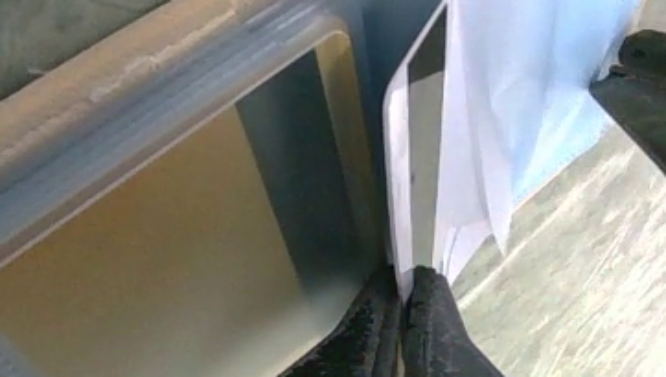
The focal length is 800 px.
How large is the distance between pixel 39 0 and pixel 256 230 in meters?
0.047

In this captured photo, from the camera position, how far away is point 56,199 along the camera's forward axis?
0.094 m

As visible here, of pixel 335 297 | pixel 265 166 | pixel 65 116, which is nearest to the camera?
pixel 65 116

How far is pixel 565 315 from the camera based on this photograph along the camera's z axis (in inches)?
11.40

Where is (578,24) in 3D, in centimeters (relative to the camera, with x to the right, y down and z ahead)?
(5.0, -3.3, 15.6)

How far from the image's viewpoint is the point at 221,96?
4.04 inches

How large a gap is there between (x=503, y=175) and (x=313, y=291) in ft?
0.158

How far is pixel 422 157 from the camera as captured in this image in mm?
132

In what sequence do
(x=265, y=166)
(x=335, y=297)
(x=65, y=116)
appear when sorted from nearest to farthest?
1. (x=65, y=116)
2. (x=265, y=166)
3. (x=335, y=297)

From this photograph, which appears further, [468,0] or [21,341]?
[468,0]

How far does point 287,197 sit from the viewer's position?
0.123m

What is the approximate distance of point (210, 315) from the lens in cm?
12.4

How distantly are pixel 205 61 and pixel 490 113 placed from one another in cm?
6.3

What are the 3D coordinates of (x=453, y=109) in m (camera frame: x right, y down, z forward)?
(0.021, -0.013, 0.133)

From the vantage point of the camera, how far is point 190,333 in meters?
0.123

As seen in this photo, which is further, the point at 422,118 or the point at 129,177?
the point at 422,118

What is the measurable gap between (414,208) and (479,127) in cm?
2.1

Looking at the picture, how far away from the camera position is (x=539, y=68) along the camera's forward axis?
0.153 meters

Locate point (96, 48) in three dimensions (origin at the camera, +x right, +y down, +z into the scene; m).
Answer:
(-0.026, -0.016, 0.095)

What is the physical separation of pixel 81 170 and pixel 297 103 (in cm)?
3.2

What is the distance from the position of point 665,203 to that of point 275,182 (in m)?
0.228

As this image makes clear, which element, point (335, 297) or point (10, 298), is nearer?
point (10, 298)

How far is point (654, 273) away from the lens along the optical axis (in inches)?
14.02
